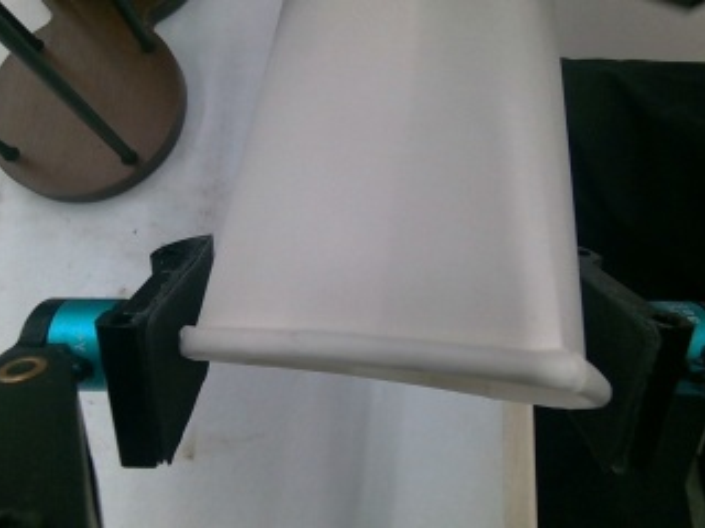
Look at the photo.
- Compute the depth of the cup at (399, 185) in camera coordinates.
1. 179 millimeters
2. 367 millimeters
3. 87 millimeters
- 3
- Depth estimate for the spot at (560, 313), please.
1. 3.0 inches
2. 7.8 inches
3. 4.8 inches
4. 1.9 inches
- 1
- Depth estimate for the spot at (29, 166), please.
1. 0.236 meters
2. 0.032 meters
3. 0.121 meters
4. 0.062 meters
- 1
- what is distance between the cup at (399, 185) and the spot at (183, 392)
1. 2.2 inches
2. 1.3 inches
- 1
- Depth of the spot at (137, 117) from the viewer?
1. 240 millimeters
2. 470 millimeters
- 1
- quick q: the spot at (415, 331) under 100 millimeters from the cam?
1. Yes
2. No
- 1
